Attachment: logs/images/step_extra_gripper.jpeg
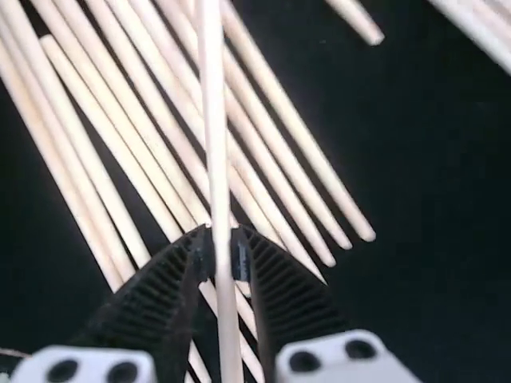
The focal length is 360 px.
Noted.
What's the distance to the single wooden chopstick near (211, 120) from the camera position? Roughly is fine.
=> about 117 mm
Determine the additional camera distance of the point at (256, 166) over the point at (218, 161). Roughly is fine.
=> about 23 mm
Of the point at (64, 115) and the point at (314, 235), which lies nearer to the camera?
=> the point at (64, 115)
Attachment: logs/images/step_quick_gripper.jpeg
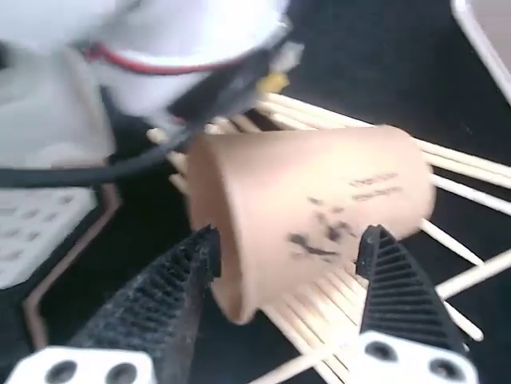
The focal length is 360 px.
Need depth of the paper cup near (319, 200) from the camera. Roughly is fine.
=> about 119 mm
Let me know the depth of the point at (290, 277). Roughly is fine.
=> about 119 mm
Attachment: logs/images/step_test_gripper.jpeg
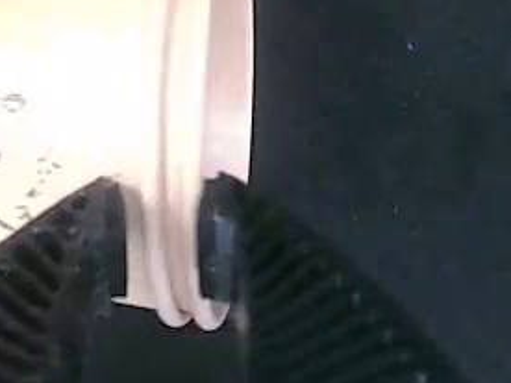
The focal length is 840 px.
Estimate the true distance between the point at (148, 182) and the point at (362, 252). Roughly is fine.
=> about 110 mm
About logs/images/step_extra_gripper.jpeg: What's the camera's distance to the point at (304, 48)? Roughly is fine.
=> about 131 mm
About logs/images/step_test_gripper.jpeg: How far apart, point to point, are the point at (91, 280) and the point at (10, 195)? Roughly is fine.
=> about 34 mm
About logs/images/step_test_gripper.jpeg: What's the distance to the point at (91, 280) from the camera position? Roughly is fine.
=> about 111 mm
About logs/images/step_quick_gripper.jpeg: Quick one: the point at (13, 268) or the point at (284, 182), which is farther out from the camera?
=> the point at (13, 268)
